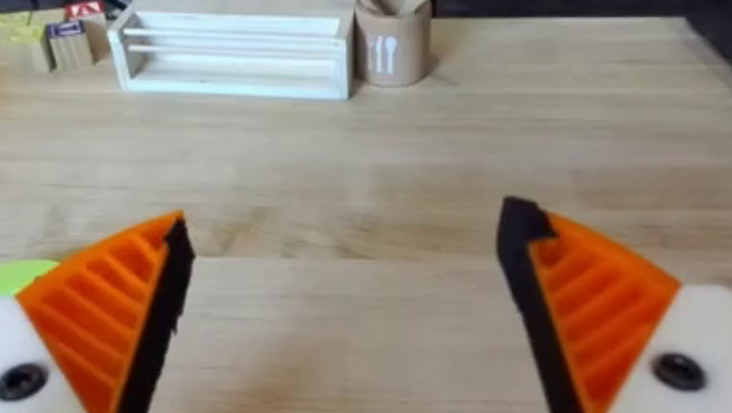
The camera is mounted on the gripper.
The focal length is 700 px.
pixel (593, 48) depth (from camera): 23.7in
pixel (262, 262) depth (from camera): 16.0in
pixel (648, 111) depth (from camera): 20.8in
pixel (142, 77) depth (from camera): 21.7in
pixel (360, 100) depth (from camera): 21.4in
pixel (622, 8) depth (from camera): 105.3in
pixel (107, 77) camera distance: 22.5in
